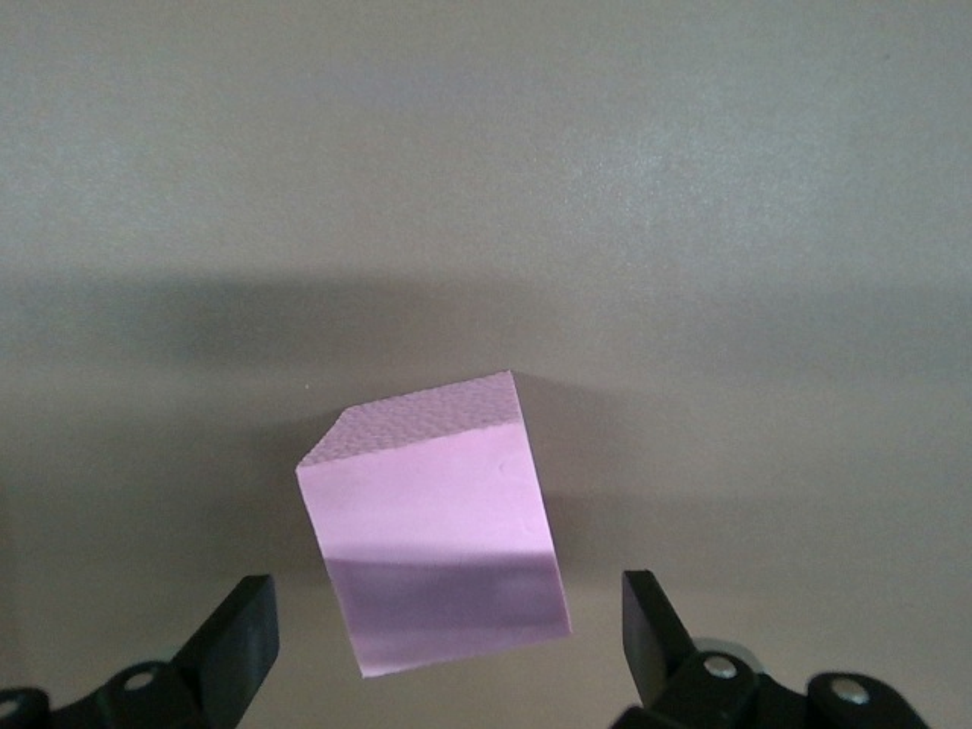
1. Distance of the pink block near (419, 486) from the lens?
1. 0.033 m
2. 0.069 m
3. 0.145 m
3
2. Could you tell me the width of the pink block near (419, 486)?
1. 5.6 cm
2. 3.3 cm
1
